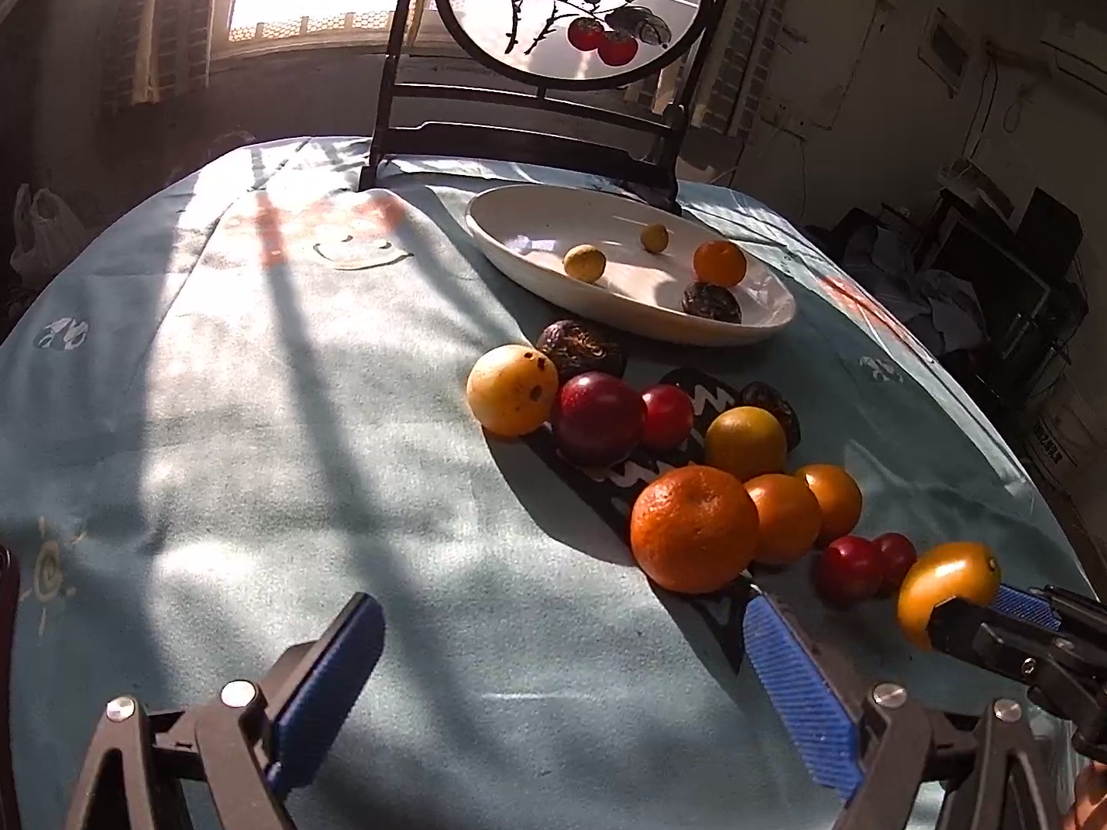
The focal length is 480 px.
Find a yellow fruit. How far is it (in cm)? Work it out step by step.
Location: (513, 382)
Edge pixels: (496, 434), (525, 345)
Size in the image = sqrt((525 - 496)^2 + (434 - 345)^2) = 94 px
Physical size ≈ 3.8 cm
Depth = focal length * physical size / size in the image = 480 * 3.8 / 94 = 19.4 cm
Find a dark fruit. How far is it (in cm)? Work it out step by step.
Location: (599, 410)
Edge pixels: (585, 465), (610, 375)
Size in the image = sqrt((610 - 585)^2 + (465 - 375)^2) = 93 px
Physical size ≈ 3.8 cm
Depth = focal length * physical size / size in the image = 480 * 3.8 / 93 = 19.6 cm
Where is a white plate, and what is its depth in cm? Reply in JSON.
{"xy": [522, 228], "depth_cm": 35.2}
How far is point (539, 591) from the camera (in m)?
0.15
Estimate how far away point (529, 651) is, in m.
0.14
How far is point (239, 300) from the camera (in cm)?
21.8
